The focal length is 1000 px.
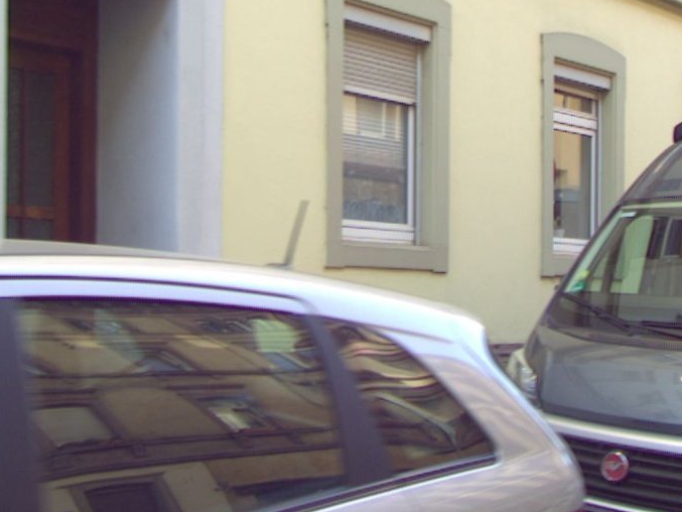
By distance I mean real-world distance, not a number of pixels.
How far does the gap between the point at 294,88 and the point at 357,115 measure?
882mm

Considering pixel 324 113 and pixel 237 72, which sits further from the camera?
pixel 324 113

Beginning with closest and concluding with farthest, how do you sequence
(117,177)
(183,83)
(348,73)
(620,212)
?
(620,212) → (183,83) → (117,177) → (348,73)

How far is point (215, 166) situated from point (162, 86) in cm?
61

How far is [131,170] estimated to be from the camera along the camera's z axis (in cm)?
682

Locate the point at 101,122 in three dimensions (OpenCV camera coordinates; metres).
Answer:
(-1.72, -0.92, 7.10)

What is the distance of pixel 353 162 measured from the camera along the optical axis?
303 inches

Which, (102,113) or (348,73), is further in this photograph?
(348,73)

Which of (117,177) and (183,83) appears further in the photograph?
(117,177)

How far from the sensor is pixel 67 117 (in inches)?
282

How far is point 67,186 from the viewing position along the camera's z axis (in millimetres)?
7143

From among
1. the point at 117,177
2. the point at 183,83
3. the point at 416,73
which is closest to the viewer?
the point at 183,83

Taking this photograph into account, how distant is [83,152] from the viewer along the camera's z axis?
7073 millimetres

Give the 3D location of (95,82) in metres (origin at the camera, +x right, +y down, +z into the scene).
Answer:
(-1.78, -1.20, 7.13)

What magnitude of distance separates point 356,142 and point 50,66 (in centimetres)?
236

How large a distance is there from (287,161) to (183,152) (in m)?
0.91

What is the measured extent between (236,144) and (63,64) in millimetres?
1494

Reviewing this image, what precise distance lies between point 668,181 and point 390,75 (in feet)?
9.62

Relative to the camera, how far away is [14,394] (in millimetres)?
3058

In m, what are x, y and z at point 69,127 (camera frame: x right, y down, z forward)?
(-1.97, -0.90, 7.15)

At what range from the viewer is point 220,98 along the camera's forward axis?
21.8ft

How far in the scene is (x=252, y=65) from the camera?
22.4ft

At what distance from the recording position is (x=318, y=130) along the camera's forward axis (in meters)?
7.28
